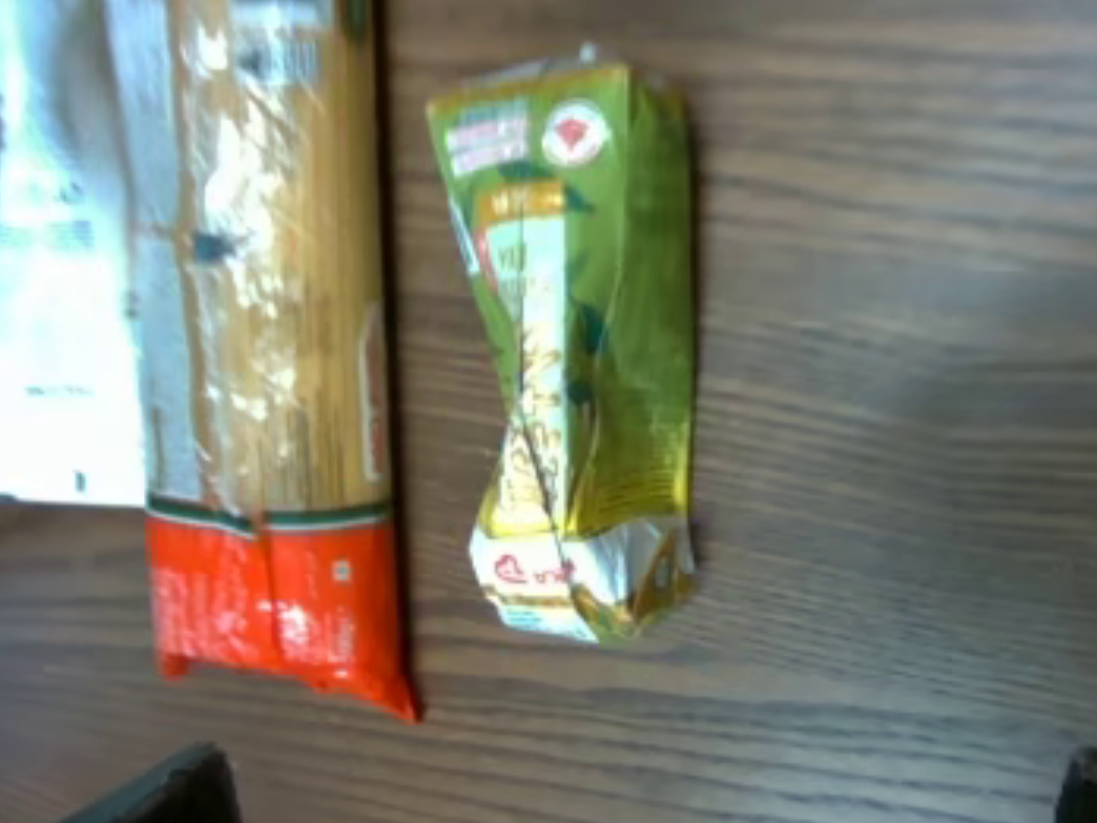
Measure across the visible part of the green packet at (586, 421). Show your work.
Real size ≈ 13.6 cm
Edge pixels: (552, 65), (607, 639)
Apparent size = √((607 − 552)² + (639 − 65)²) = 577 px
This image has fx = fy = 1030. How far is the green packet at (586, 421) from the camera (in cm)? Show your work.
Depth = focal length × real size ÷ apparent size = 1030 × 13.6 ÷ 577 = 24.3 cm
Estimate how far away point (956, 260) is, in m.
0.24
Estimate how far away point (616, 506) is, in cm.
24.7
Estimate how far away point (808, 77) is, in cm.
24.6
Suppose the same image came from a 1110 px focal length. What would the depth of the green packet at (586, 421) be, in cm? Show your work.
Depth = focal length × real size ÷ apparent size = 1110 × 13.6 ÷ 577 = 26.2 cm
